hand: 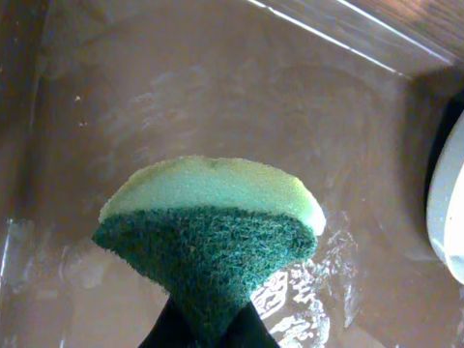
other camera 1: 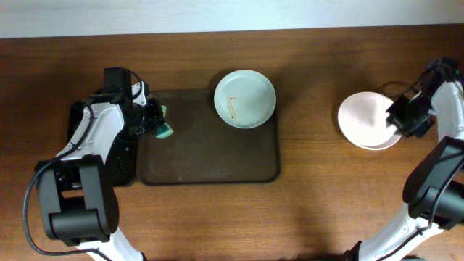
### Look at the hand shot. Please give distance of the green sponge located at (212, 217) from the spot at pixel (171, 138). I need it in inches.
Approximately 2.9 inches.

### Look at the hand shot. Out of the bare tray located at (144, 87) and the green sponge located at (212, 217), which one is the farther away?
The bare tray.

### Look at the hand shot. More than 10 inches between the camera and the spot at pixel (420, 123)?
no

